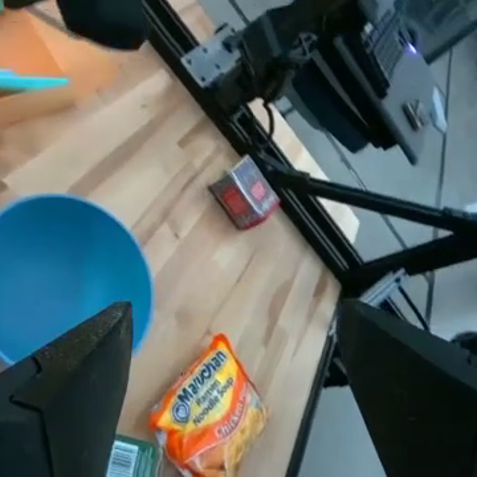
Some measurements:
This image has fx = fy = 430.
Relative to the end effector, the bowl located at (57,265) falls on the left.
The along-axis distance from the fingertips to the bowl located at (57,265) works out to 10.2 in.
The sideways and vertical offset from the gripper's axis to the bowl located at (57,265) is 5.4 in to the left and 3.8 in down.
